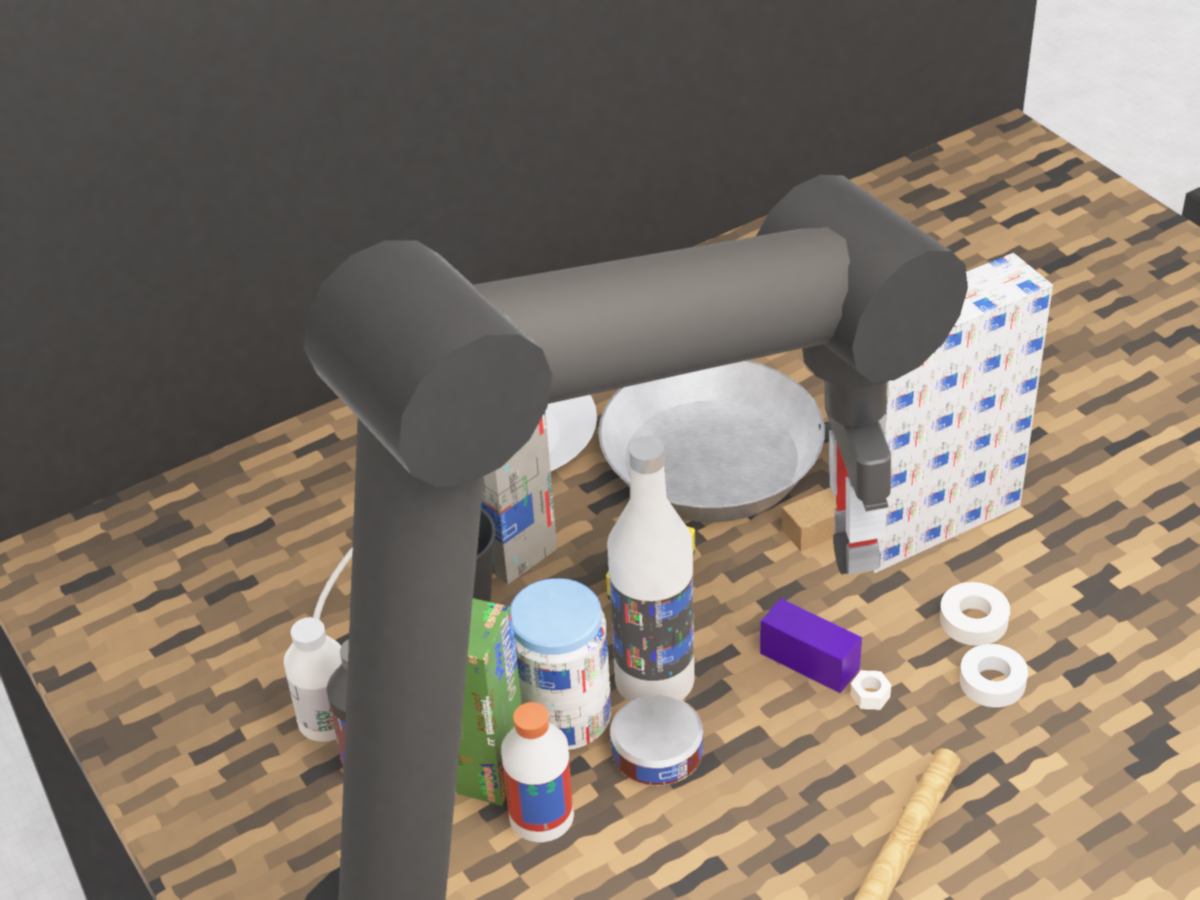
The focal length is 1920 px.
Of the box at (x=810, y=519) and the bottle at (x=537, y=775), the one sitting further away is the box.
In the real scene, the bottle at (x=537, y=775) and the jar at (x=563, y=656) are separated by 0.1 m, point to point.
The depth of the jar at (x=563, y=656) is 1.7 m.
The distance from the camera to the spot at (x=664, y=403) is 2.1 m.
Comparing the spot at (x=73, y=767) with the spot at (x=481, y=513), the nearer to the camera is the spot at (x=481, y=513).
